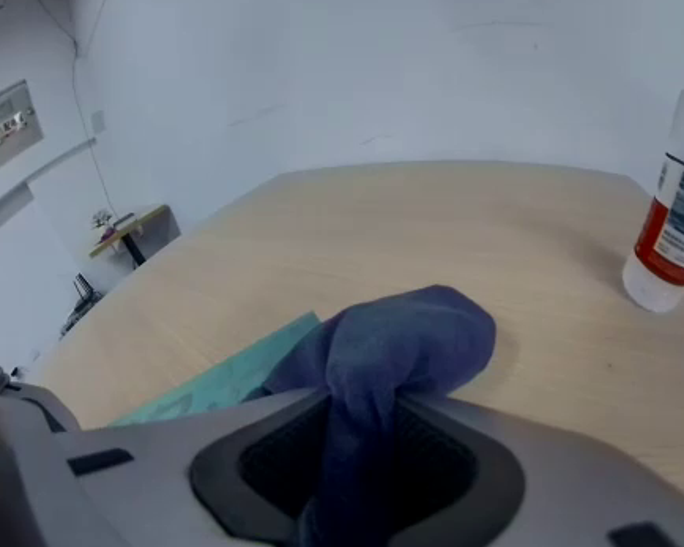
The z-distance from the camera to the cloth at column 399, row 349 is 10.0 cm.
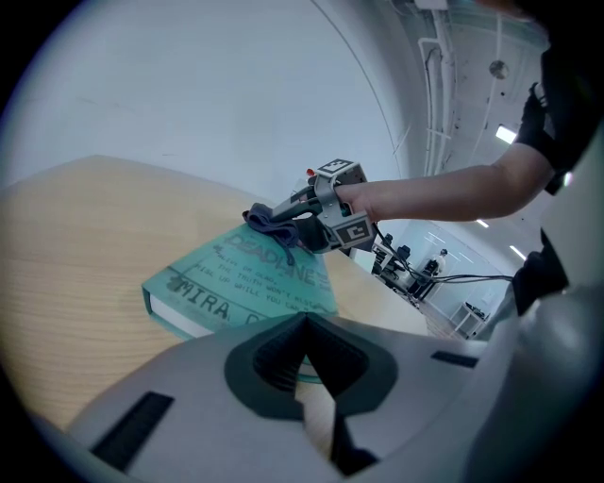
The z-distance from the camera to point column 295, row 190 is 51.1 cm.
